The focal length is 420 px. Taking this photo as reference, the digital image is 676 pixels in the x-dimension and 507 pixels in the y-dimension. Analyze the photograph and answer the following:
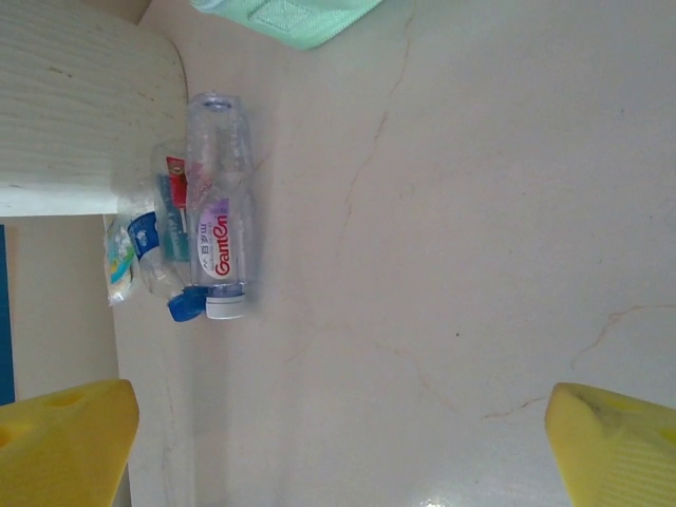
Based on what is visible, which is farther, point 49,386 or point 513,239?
point 49,386

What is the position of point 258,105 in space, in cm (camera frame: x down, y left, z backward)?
(-12.9, 6.8, -36.0)

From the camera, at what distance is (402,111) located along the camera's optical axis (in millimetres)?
250

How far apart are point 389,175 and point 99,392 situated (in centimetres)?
20.8

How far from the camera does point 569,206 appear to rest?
0.185 metres

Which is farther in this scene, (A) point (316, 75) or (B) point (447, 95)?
(A) point (316, 75)

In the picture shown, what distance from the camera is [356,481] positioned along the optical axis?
28.5 centimetres

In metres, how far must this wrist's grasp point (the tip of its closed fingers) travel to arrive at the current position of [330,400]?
0.221

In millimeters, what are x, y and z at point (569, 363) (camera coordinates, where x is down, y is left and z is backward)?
(50, -106, -186)

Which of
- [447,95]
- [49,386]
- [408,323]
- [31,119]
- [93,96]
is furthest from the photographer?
[49,386]

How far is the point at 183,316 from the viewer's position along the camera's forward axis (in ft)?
1.321

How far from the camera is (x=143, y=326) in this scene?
1.899 ft

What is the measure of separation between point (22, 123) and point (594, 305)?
0.438 m

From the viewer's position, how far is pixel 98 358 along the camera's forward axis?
2.283 feet

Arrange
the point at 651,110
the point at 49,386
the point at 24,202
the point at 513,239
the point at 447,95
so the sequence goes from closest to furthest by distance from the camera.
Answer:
the point at 651,110 < the point at 513,239 < the point at 447,95 < the point at 24,202 < the point at 49,386

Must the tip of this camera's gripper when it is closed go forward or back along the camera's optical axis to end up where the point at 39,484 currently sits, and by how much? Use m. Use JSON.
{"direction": "back", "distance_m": 0.028}

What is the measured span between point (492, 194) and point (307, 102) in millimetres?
167

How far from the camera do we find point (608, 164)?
174mm

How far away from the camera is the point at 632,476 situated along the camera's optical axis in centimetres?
6.9

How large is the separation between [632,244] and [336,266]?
175mm

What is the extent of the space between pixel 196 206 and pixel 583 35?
275 mm

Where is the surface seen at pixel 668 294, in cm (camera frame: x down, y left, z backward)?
(1.6, -13.0, -16.1)

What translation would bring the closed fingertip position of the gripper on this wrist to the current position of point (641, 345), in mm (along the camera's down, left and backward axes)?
(4, -123, -73)

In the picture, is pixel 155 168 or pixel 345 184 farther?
pixel 155 168

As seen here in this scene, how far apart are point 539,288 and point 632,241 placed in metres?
0.043

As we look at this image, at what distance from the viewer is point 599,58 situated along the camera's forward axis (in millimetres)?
175

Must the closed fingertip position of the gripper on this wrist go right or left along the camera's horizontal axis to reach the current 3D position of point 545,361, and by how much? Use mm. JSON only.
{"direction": "right", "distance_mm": 97}
